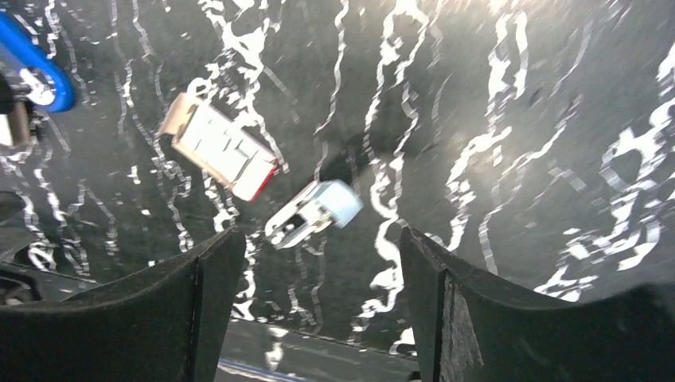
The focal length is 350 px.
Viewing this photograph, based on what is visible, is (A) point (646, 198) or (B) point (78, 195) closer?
(A) point (646, 198)

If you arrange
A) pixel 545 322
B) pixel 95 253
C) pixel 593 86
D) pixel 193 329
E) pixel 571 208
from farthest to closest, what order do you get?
pixel 95 253, pixel 571 208, pixel 593 86, pixel 193 329, pixel 545 322

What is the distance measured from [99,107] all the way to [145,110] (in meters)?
0.041

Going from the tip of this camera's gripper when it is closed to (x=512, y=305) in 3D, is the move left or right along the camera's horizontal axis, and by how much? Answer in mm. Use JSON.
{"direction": "right", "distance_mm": 39}

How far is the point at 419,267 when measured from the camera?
0.371 ft

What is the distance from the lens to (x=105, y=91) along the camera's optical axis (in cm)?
25.9

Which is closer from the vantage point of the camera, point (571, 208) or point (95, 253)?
point (571, 208)

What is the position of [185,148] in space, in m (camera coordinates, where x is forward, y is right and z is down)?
(0.254, -0.113, -0.034)

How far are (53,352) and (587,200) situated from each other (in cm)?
26.3

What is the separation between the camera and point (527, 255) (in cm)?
24.2

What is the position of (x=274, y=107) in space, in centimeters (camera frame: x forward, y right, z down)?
(23.7, -4.4, -5.9)

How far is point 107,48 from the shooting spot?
244 millimetres

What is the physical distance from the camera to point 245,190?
249 millimetres

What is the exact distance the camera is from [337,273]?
28.3cm

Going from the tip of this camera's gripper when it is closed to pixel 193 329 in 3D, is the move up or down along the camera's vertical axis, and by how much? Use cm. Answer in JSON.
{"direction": "down", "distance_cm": 2.1}

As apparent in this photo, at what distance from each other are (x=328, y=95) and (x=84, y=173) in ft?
0.751

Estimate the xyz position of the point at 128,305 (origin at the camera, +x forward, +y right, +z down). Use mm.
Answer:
(68, -42, 22)

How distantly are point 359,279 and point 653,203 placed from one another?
20.2cm

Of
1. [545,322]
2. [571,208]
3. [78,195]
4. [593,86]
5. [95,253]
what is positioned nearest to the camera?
[545,322]

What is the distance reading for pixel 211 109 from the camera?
0.246m

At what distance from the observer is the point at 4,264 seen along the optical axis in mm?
372

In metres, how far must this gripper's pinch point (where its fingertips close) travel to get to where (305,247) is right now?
0.134

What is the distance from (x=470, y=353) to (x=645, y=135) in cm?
20.6

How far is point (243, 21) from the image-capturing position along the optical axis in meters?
0.218

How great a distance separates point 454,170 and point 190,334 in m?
0.187

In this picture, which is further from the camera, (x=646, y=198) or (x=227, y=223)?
(x=227, y=223)

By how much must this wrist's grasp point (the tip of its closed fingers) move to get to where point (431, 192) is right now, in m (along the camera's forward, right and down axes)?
(0.089, 0.072, -0.019)
